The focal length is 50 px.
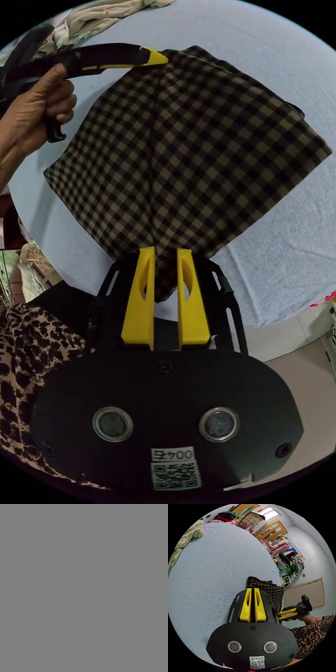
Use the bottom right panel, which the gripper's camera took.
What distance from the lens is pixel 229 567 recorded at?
190 millimetres

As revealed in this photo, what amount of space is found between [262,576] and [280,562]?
1472mm

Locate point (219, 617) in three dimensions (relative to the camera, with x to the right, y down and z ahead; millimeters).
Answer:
(-113, 92, 130)

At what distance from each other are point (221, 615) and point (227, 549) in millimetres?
317

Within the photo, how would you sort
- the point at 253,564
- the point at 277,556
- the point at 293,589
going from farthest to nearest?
the point at 293,589 > the point at 277,556 > the point at 253,564

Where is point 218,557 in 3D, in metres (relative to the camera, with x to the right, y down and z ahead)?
(-0.149, -0.142, 0.162)

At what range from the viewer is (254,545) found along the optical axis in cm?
38.7

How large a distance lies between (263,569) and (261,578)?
0.335 ft

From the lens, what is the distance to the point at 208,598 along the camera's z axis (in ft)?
0.401

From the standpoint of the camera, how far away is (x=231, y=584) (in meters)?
0.183

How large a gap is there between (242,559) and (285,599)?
2543 mm

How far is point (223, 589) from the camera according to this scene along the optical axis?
0.527ft

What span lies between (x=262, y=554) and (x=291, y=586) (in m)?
2.223

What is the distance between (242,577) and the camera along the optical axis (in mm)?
223

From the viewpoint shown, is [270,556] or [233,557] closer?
[233,557]

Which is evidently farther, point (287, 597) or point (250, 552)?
point (287, 597)

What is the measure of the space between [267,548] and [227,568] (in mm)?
2577

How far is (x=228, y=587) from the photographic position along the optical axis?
17.3 centimetres

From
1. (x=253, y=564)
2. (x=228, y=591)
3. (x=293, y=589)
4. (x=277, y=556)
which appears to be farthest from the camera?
(x=293, y=589)

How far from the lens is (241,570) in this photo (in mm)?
227

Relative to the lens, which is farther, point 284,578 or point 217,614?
point 284,578

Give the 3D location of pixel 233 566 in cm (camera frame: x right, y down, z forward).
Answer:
(-8.9, -10.5, 20.2)

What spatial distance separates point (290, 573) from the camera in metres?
1.534
